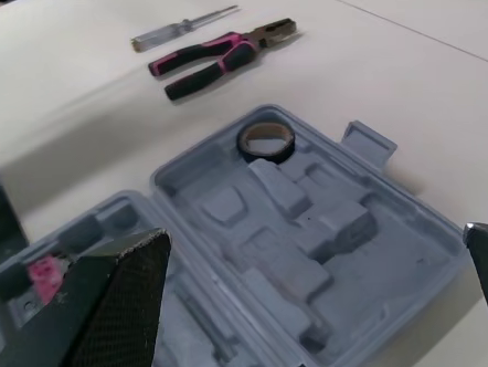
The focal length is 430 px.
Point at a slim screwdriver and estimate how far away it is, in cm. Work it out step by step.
Position in the image: (181, 30)
Edges: (132, 47), (238, 6)
Size in pixels = sqrt((238 - 132)^2 + (47 - 6)^2) = 114 px
Actual size: about 13.2 cm
Distance from the camera = focal length * actual size / size in pixels = 430 * 13.2 / 114 = 49.8 cm
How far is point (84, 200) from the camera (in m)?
0.340
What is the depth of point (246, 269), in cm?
27.0
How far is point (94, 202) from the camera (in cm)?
33.7
